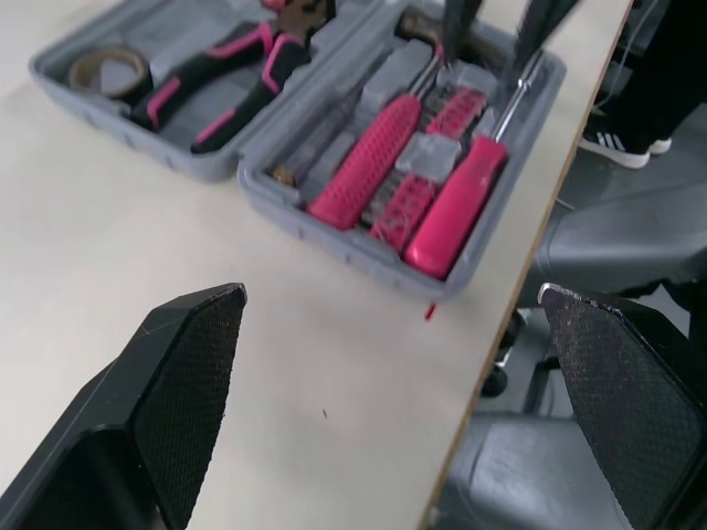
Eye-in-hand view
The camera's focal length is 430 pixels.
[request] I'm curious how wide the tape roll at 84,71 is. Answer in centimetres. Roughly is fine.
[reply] 4 cm
